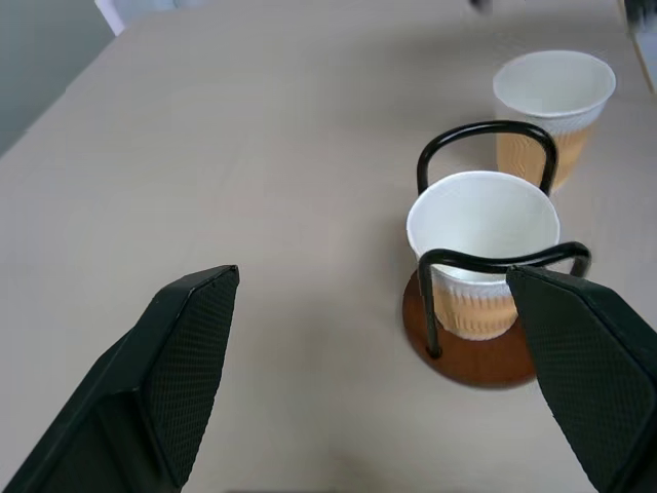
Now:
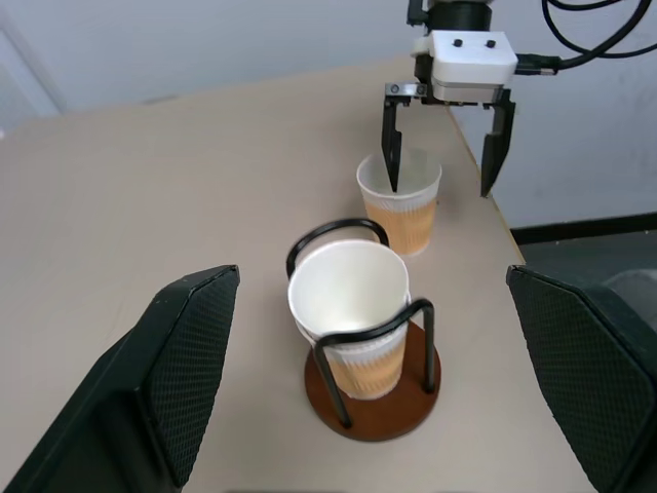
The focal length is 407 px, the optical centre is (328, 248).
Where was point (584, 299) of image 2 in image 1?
on the gripper
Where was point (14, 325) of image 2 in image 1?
[127, 216]
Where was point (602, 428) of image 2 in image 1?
on the gripper
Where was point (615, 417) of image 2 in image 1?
on the gripper
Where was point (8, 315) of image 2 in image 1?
[122, 207]
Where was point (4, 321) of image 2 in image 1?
[119, 212]
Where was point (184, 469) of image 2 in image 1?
on the gripper
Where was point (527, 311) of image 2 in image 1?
on the gripper
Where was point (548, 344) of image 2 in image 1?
on the gripper
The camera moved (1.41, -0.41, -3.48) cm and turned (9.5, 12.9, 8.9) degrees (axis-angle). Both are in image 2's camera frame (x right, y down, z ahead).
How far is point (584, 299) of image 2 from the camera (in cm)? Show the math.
Match in image 1: it moves with the camera, so can't triangulate
Estimated depth ≈ 7.4 cm
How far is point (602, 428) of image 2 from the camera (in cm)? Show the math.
Match in image 1: it moves with the camera, so can't triangulate
Estimated depth ≈ 6.7 cm
